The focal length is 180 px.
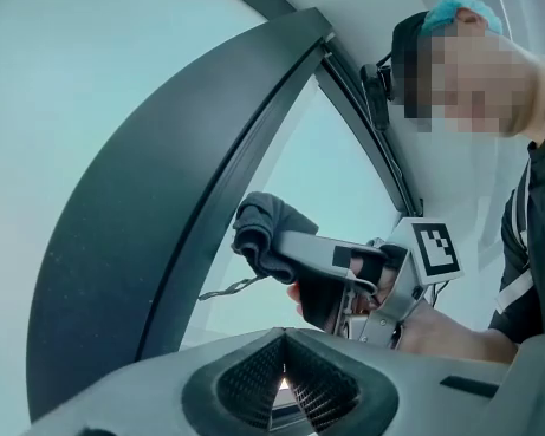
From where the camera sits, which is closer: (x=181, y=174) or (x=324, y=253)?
(x=181, y=174)

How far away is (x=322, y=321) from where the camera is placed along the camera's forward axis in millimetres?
163

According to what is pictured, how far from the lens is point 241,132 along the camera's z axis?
0.165 metres

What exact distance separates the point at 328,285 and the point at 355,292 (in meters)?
0.028

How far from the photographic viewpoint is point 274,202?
183 mm

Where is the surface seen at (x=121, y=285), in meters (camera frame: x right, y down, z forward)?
(-0.096, 0.039, 0.089)

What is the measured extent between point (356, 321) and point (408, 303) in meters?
0.050

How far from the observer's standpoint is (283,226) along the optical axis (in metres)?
0.181

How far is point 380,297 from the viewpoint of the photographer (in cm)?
13.6

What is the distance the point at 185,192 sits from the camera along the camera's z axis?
123mm

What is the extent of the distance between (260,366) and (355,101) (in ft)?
2.006

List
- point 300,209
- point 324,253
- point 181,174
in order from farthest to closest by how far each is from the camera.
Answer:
point 300,209 → point 324,253 → point 181,174

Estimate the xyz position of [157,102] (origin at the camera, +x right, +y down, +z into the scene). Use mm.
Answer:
(-86, -90, 113)

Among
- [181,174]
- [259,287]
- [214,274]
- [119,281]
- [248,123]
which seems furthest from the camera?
[259,287]

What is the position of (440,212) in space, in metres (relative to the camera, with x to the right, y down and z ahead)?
(0.812, -0.054, 0.673)

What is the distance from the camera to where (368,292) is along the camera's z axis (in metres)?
0.142

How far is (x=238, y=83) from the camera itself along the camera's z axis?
16.1cm

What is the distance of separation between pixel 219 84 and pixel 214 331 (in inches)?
16.13

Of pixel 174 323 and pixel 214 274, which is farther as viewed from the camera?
pixel 214 274

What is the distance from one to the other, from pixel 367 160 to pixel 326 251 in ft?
2.047

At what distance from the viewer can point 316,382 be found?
6.4 cm

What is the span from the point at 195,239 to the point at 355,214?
562 mm

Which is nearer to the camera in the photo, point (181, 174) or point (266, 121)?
point (181, 174)
